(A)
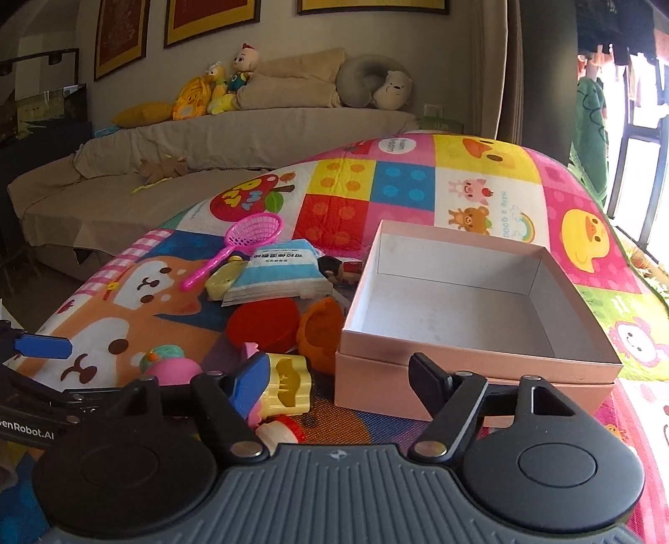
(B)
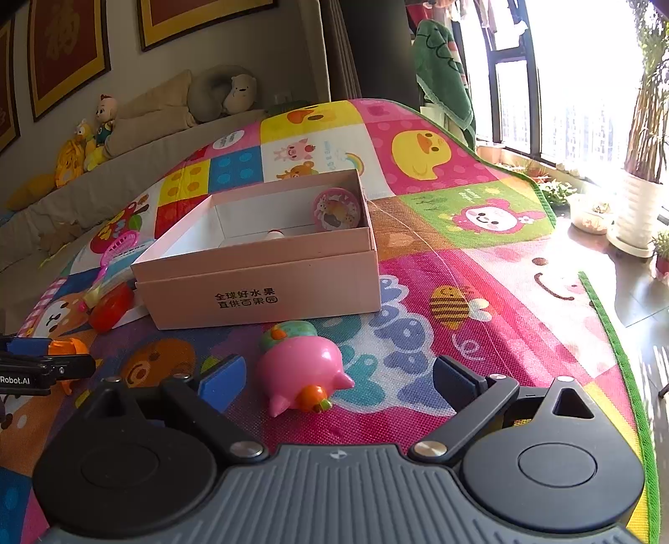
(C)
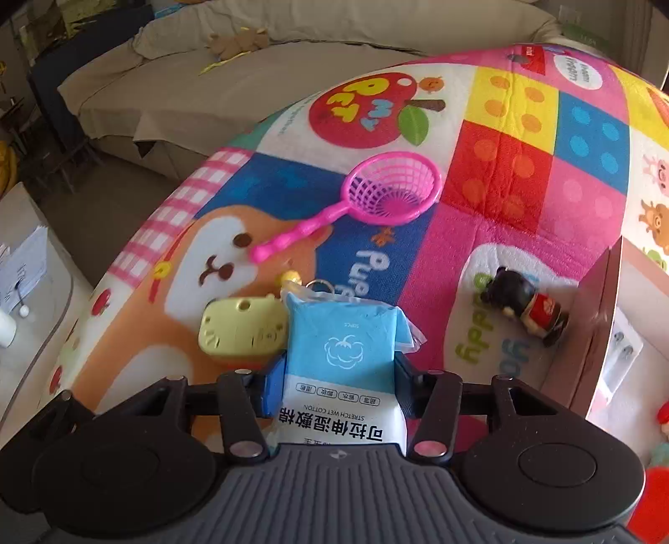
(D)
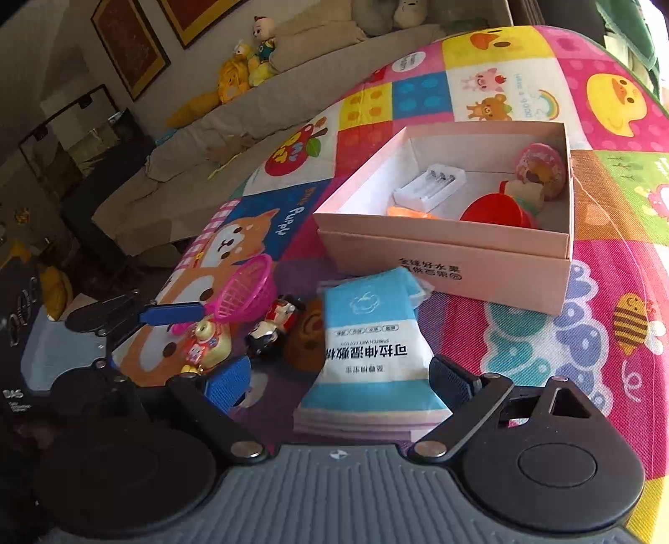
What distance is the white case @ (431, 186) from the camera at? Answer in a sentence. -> I'd say 32.0 cm.
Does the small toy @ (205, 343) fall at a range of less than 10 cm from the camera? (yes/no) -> No
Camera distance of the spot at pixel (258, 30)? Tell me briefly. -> Depth: 111.7 cm.
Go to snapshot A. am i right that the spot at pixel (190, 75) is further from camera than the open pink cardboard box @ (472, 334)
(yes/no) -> Yes
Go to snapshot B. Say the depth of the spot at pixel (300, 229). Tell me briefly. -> About 38.2 cm.
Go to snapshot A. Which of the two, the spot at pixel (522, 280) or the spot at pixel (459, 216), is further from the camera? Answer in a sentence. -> The spot at pixel (459, 216) lies farther out.
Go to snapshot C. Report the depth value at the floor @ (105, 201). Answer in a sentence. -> It's roughly 110.3 cm from the lens.
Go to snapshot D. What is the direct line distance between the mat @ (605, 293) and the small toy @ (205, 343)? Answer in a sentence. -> They're about 31.7 cm apart.
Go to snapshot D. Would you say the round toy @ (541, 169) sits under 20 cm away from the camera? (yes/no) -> No
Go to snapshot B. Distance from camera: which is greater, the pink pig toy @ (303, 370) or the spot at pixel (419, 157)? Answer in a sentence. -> I'd go with the spot at pixel (419, 157).
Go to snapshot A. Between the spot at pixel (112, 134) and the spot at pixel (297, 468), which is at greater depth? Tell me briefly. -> The spot at pixel (112, 134).
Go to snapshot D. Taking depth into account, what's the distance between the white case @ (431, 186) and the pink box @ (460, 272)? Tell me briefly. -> Roughly 15.7 cm.
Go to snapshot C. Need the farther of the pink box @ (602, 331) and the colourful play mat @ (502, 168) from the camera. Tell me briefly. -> The colourful play mat.
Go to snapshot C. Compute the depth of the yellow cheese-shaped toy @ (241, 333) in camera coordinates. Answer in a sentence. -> The yellow cheese-shaped toy @ (241, 333) sits about 18.0 cm away.
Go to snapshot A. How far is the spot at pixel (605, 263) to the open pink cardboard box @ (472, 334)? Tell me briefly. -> About 35.7 cm, straight-line.
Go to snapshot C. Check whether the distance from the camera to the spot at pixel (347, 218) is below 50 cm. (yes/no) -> Yes
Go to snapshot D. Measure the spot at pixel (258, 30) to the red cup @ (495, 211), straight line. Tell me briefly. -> Estimated: 157.4 cm.
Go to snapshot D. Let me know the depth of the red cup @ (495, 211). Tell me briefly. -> About 21.0 cm.
